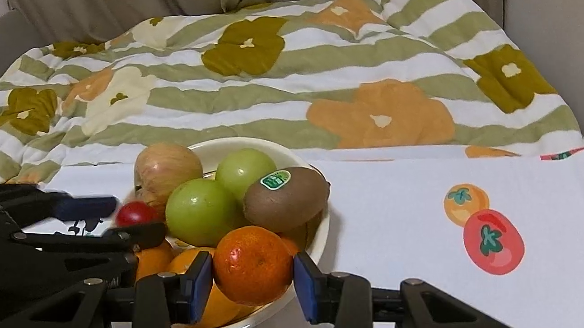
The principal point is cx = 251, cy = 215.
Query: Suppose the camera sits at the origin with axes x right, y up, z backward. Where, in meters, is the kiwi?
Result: (0.027, -0.011, -0.232)
